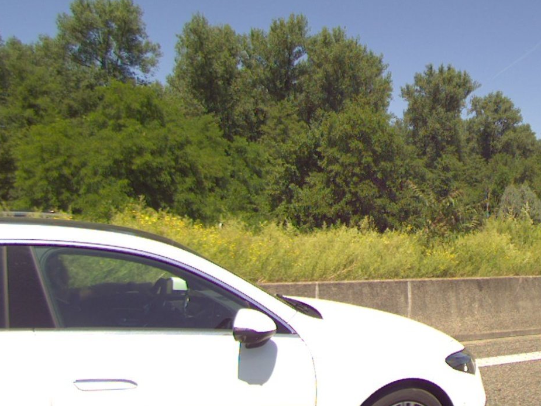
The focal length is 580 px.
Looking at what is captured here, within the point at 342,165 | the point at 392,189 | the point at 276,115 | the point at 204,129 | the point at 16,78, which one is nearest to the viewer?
the point at 342,165

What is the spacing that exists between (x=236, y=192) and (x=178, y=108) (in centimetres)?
932

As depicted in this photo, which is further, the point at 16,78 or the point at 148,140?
the point at 16,78

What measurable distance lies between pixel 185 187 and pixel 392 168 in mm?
12517

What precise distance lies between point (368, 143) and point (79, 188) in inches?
673

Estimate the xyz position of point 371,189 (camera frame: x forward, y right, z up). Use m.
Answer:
(33.62, 5.98, 0.77)

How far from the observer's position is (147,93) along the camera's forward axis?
37535 millimetres

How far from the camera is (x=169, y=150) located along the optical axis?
3537 centimetres

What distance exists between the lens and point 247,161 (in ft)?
165

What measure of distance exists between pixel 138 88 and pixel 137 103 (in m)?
1.12

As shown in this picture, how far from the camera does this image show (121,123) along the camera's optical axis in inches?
1473

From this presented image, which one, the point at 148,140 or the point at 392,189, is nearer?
the point at 148,140

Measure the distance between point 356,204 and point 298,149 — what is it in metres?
7.13

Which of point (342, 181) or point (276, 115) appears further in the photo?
point (276, 115)

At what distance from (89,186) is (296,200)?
12.1m

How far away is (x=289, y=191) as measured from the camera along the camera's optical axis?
40.3 meters

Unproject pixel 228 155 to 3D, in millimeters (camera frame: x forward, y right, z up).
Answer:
(49988, -3281, 3733)

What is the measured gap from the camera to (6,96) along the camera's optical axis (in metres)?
72.2

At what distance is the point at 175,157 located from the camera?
37496 mm

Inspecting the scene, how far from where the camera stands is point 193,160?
1531 inches

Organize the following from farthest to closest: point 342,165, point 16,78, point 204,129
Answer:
1. point 16,78
2. point 204,129
3. point 342,165

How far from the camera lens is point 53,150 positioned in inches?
1347

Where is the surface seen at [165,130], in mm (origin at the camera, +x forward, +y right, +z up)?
(35779, -5859, 4024)
